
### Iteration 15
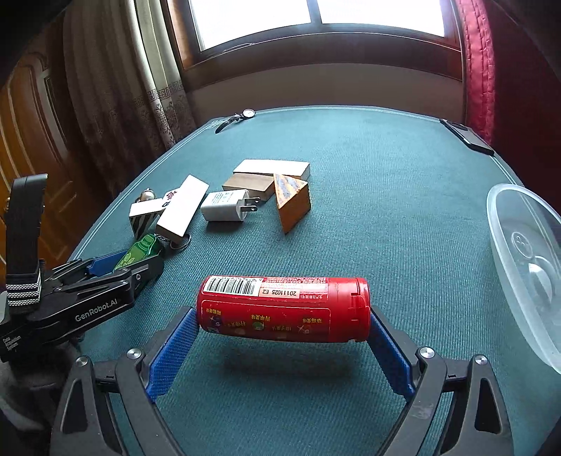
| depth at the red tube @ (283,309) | 99 mm |
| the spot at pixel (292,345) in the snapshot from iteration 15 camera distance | 126 mm |

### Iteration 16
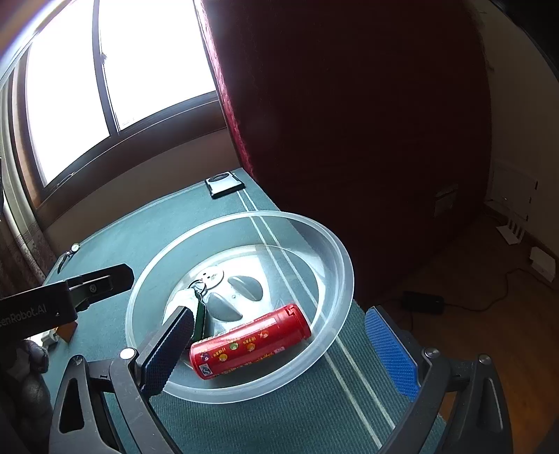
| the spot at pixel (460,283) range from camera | 806 mm |
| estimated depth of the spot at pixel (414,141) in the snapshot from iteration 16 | 614 mm |
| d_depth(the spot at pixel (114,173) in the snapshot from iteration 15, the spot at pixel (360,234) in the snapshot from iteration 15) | 606 mm |
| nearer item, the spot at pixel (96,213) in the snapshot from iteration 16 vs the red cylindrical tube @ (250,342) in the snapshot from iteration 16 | the red cylindrical tube @ (250,342) in the snapshot from iteration 16 |
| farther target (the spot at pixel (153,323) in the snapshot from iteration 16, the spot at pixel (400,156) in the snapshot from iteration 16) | the spot at pixel (400,156) in the snapshot from iteration 16 |
